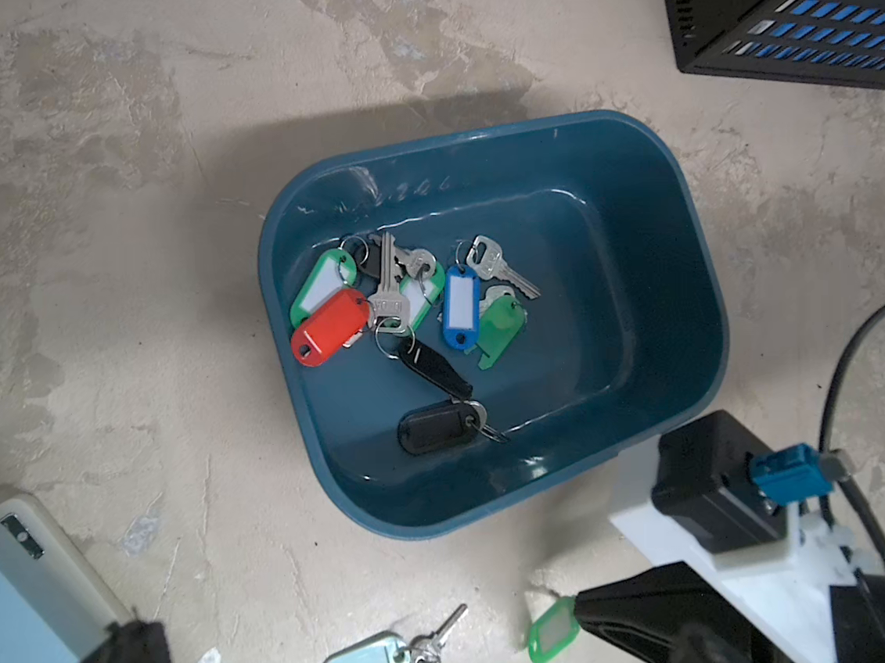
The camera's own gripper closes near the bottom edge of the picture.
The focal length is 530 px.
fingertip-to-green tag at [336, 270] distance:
21.4 cm
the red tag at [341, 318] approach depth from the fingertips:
19.7 cm
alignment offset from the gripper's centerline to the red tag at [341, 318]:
left: 4.2 cm; down: 2.4 cm
